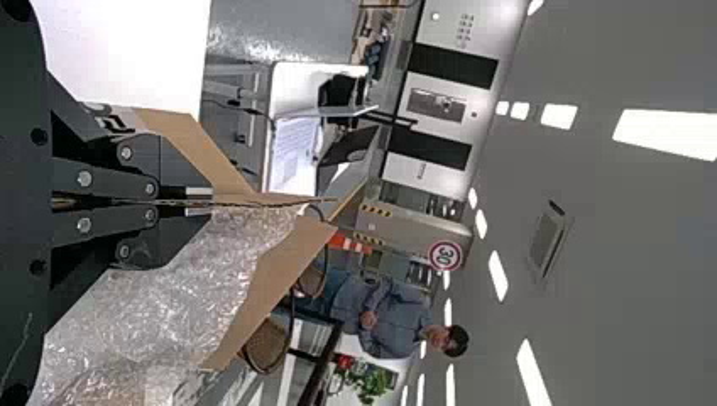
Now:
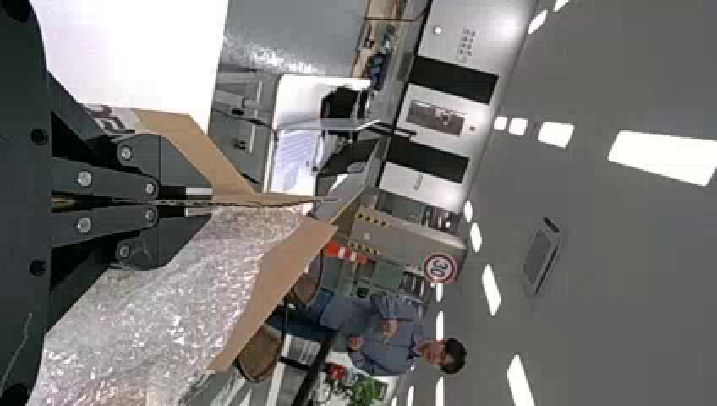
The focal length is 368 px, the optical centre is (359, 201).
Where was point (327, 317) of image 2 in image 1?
[334, 309]
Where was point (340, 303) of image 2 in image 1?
[347, 295]
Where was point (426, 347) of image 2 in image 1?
[432, 332]
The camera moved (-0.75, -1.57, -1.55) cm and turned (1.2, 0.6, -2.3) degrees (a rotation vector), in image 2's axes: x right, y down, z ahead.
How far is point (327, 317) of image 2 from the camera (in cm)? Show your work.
In image 1: (334, 309)
Lens distortion: small
Without the rotation = (334, 309) rotated by (-1.2, -0.6, 2.3) degrees = (325, 316)
Shift in x = 325 − 327 = -2 px, too small to triangulate
Depth by eye ≈ 244.2 cm
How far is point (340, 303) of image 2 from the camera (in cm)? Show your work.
In image 1: (347, 295)
Lens distortion: small
Without the rotation = (347, 295) rotated by (-1.2, -0.6, 2.3) degrees = (339, 303)
Shift in x = 339 − 340 = -1 px, too small to triangulate
Depth by eye ≈ 250.6 cm
